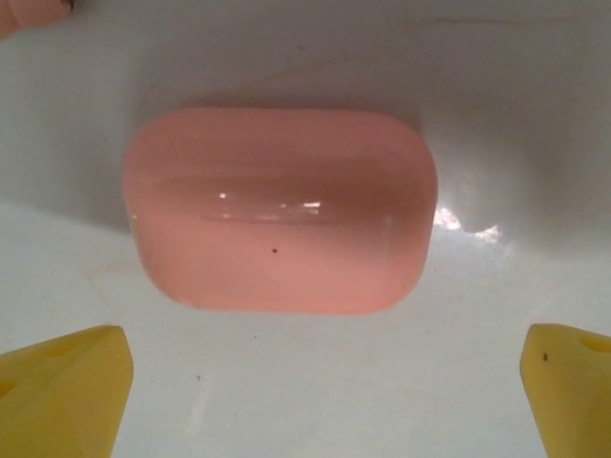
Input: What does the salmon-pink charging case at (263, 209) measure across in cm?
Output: 5.8 cm.
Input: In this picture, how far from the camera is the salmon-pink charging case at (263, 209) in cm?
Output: 8.2 cm.
